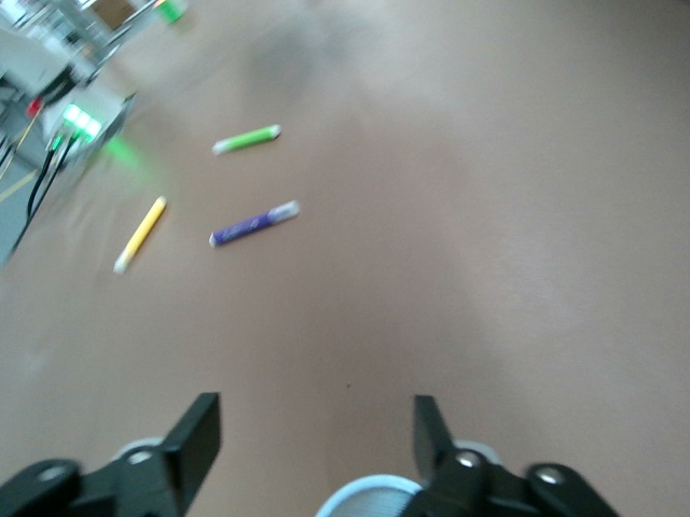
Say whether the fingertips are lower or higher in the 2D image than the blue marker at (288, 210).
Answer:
lower
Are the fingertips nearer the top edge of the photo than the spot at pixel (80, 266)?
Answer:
no
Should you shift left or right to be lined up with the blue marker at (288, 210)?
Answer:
left
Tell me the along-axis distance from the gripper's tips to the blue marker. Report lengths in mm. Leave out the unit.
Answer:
354
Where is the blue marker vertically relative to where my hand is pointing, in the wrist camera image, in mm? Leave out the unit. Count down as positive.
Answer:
-79
